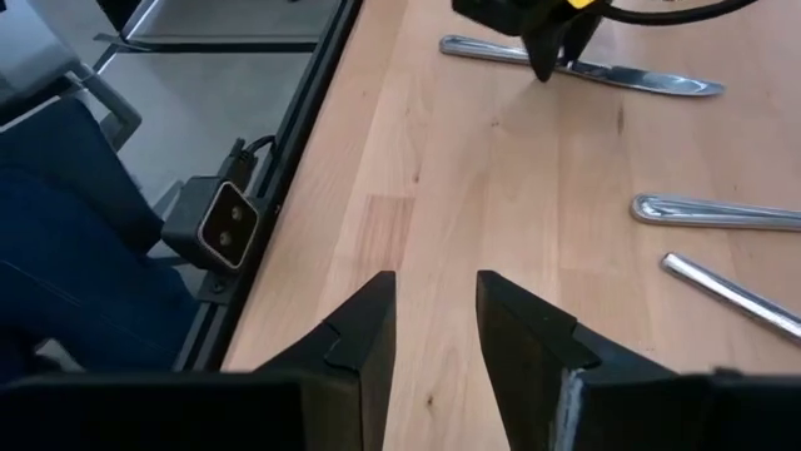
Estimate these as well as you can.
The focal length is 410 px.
What planar move lines the claw up with the long knife at pixel <635, 79>, no forward motion? I need it in inches.
=> To aim the arm at the long knife at pixel <635, 79>, jog it 6.6 inches to the right and 2.0 inches up.
Tell me how much farther the gripper must advance to line up with the long knife at pixel <635, 79>. I need it in inches.
=> To be level with the long knife at pixel <635, 79>, the gripper must still advance 9.0 inches.
